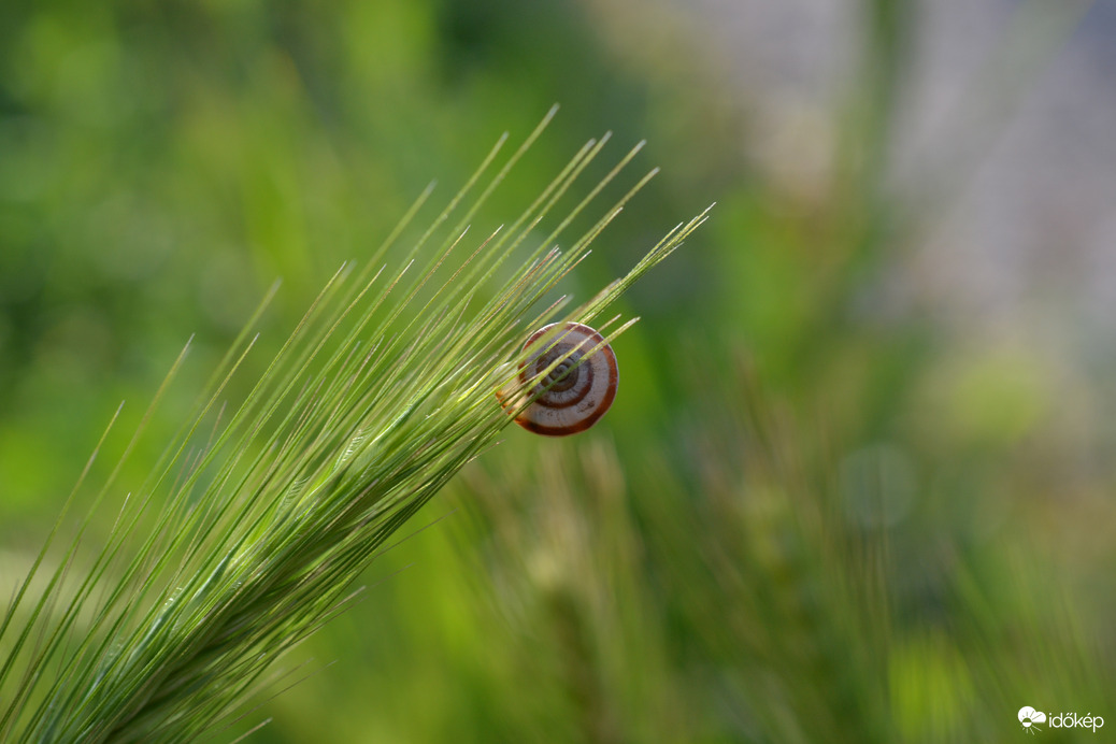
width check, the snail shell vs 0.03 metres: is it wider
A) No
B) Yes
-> A)
